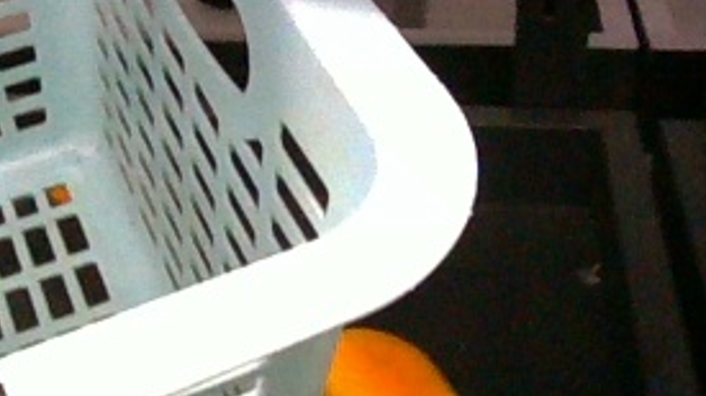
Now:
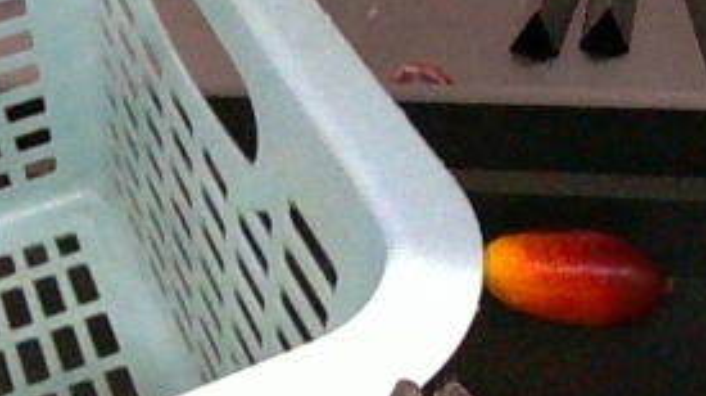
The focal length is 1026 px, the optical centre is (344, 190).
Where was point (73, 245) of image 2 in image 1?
[63, 196]
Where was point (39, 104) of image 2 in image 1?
[30, 53]
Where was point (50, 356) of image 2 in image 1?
[39, 304]
